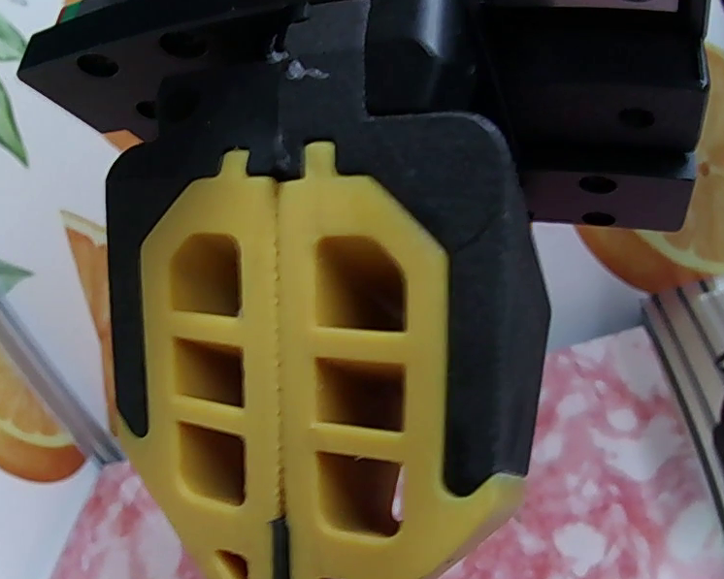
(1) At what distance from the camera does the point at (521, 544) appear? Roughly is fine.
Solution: Roughly 48 cm from the viewpoint.
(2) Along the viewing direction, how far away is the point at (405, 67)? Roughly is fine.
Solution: 7 cm from the camera.
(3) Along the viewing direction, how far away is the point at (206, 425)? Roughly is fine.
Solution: Approximately 8 cm.
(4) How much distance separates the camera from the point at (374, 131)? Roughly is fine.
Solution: 7 cm from the camera.
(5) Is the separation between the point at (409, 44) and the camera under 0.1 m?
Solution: Yes
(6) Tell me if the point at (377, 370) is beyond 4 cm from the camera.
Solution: Yes
